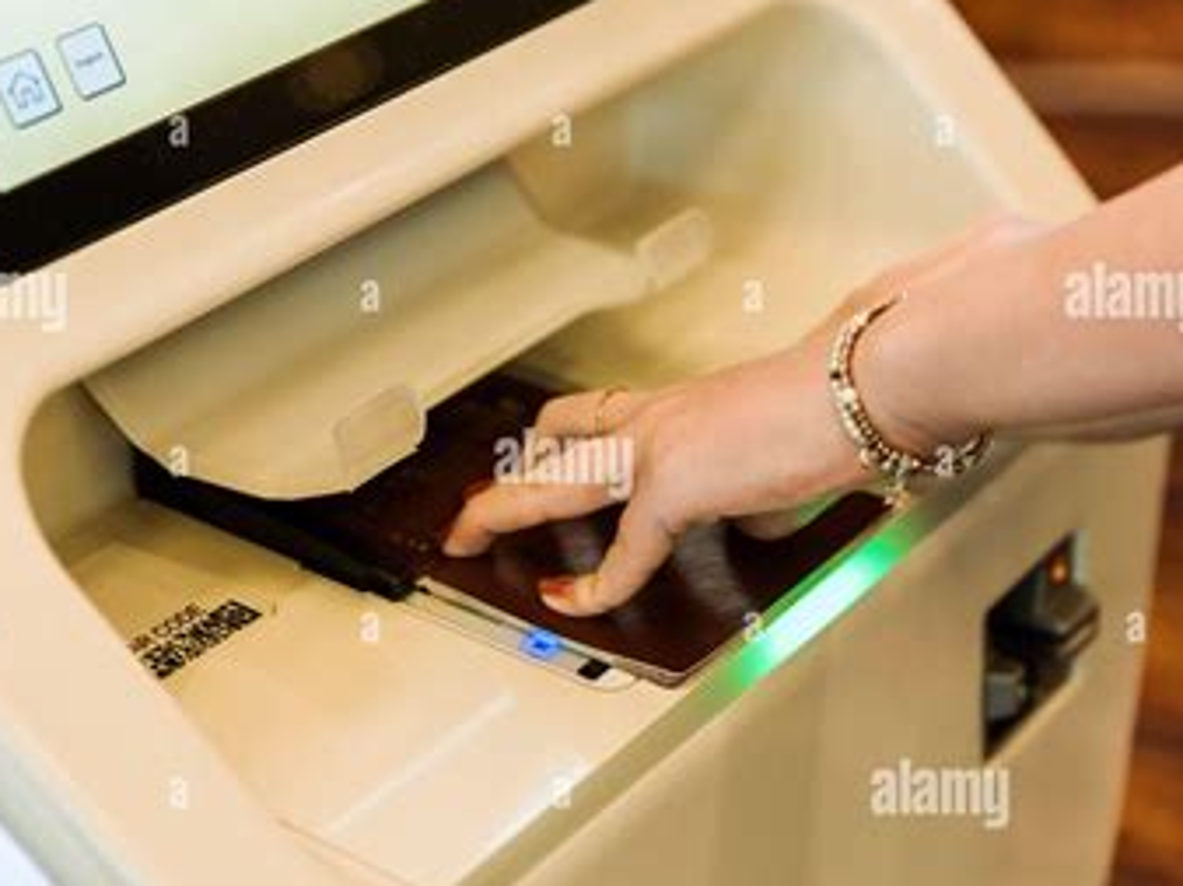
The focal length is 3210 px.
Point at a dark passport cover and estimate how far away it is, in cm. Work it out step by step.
Pixel: (509, 572)
Opposite edges: (138, 474), (803, 579)
Size in pixels = sqrt((803 - 138)**2 + (579 - 474)**2) = 673 px
True size ~ 16.9 cm
Depth = focal length * true size / size in pixels = 3210 * 16.9 / 673 = 80.6 cm
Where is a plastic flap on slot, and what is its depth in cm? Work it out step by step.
Pixel: (376, 341)
Opposite edges: (131, 439), (698, 215)
Size in pixels = sqrt((698 - 131)**2 + (439 - 215)**2) = 610 px
True size ~ 15.7 cm
Depth = focal length * true size / size in pixels = 3210 * 15.7 / 610 = 82.6 cm
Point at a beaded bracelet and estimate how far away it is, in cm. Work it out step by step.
Pixel: (873, 435)
Opposite edges: (834, 337), (939, 478)
Size in pixels = sqrt((939 - 834)**2 + (478 - 337)**2) = 176 px
True size ~ 4.2 cm
Depth = focal length * true size / size in pixels = 3210 * 4.2 / 176 = 76.6 cm
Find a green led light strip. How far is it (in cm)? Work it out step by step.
Pixel: (820, 604)
Opposite edges: (712, 688), (922, 516)
Size in pixels = sqrt((922 - 712)**2 + (688 - 516)**2) = 271 px
True size ~ 6.7 cm
Depth = focal length * true size / size in pixels = 3210 * 6.7 / 271 = 79.4 cm
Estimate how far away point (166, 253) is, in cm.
75.0
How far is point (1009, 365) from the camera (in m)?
0.735
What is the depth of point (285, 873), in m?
0.687
